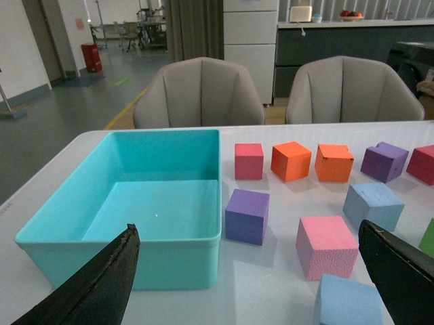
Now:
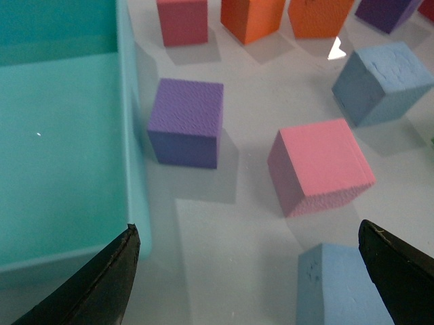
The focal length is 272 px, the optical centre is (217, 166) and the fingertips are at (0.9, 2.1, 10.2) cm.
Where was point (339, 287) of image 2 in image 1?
[331, 295]
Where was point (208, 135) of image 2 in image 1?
[259, 216]
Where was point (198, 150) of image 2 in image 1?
[252, 228]
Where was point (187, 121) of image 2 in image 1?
[247, 208]
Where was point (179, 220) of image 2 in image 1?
[235, 272]
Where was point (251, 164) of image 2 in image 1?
[285, 247]
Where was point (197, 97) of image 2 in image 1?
[254, 198]
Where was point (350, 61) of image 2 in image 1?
[349, 191]
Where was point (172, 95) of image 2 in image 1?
[240, 196]
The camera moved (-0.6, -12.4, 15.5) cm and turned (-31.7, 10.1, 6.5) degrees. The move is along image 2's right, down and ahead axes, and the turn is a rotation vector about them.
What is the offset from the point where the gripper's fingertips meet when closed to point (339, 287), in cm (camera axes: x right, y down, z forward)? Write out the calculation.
Match in image 1: (331, 295)
Lens distortion: small
Without the rotation = (331, 295) rotated by (31.7, -10.1, -6.5) degrees = (274, 124)
Shift in y = 124 - 287 = -163 px
Pixels from centre = 124 - 166 = -42 px
Depth = (focal length × move down - pixels from centre × move ahead) / shift = (272 × (-12.4) - (-42) × 15.5) / (-163) = (-3372.8 - (-651)) / (-163) = -2721.8 / (-163) = 16.7 cm
Right of the camera = (x - centre x) × depth / focal length = (339 - 217) × 16.7 / 272 = 7.5 cm
Down from the camera = (y - centre y) × depth / focal length = (287 - 166) × 16.7 / 272 = 7.4 cm
Offset = (right, down, depth) - fingertips = (7.5, 7.4, 16.7) - (0.9, 2.1, 10.2) = (6.6, 5.3, 6.5) cm
Between the fingers? no
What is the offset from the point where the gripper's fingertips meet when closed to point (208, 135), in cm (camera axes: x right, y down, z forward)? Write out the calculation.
Match in image 1: (259, 216)
Lens distortion: small
Without the rotation = (259, 216) rotated by (31.7, -10.1, -6.5) degrees = (207, 58)
Shift in y = 58 - 135 = -77 px
Pixels from centre = 58 - 166 = -108 px
Depth = (focal length × move down - pixels from centre × move ahead) / shift = (272 × (-12.4) - (-108) × 15.5) / (-77) = (-3372.8 - (-1674)) / (-77) = -1698.8 / (-77) = 22.1 cm
Right of the camera = (x - centre x) × depth / focal length = (208 - 217) × 22.1 / 272 = -0.7 cm
Down from the camera = (y - centre y) × depth / focal length = (135 - 166) × 22.1 / 272 = -2.5 cm
Offset = (right, down, depth) - fingertips = (-0.7, -2.5, 22.1) - (0.9, 2.1, 10.2) = (-1.6, -4.6, 11.9) cm
Between the fingers? no
